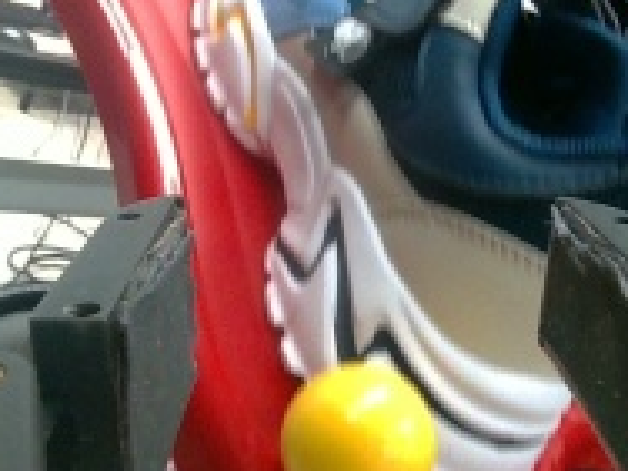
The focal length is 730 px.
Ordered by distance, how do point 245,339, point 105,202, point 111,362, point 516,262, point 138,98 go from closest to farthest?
point 111,362, point 516,262, point 245,339, point 138,98, point 105,202

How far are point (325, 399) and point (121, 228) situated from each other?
0.220 ft

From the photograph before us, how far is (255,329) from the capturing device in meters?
0.19

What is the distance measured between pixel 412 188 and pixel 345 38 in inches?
1.86

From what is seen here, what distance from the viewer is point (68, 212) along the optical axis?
1930 millimetres

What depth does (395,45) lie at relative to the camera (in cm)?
18.2

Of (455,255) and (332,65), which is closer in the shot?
(455,255)

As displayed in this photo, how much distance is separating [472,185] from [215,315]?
7.0 centimetres

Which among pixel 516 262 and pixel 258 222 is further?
pixel 258 222

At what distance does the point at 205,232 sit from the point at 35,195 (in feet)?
5.82

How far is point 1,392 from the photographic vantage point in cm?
6.9

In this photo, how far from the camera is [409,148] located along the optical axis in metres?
0.17

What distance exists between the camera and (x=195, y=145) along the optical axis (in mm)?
211

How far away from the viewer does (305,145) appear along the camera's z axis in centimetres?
20.2

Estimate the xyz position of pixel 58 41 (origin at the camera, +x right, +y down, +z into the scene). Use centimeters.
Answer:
(-49.4, -37.4, 141.5)

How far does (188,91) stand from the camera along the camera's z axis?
22.4 centimetres

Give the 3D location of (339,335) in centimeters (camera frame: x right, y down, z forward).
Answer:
(0.6, 2.5, 17.8)

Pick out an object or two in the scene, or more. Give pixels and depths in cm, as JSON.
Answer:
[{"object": "yellow ball", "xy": [359, 445], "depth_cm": 14.3}]
